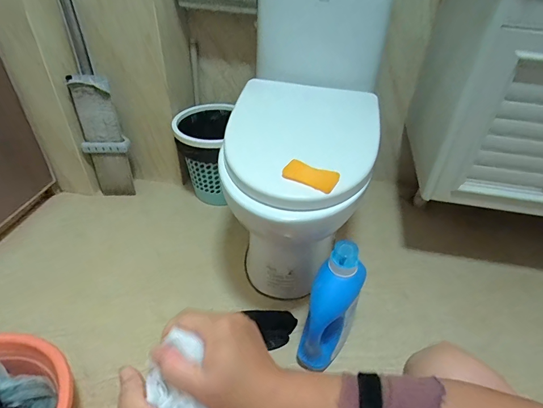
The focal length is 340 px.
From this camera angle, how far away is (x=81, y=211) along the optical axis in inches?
45.39

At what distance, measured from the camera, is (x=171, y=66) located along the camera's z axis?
107.5 centimetres

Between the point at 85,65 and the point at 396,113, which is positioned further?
the point at 396,113

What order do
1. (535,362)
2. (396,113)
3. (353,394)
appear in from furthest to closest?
(396,113)
(535,362)
(353,394)

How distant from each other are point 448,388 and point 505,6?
2.154 ft

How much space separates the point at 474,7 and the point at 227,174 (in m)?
0.626

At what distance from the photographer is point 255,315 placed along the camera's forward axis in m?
0.848

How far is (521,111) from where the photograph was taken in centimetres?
69.7

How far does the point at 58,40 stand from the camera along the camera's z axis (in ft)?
3.124

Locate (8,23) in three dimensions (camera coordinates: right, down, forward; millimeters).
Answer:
(-654, -449, 901)

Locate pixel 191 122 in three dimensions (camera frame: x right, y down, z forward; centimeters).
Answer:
(-26.5, -27.3, 117.3)

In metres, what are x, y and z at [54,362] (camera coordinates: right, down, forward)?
(-0.414, 0.303, 0.687)

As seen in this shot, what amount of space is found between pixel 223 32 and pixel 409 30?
1.921 ft

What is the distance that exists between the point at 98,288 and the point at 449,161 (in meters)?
0.954

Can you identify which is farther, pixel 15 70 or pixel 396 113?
pixel 396 113

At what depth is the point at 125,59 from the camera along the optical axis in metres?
1.044

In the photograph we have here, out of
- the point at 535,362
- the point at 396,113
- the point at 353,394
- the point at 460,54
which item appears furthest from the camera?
the point at 396,113

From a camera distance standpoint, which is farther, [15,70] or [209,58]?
[209,58]

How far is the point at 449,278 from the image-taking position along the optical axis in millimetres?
1011

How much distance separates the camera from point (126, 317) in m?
0.884

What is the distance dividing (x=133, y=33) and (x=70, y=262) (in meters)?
0.668

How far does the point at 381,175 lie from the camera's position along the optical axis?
131.7 cm

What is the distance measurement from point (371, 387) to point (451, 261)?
863 millimetres
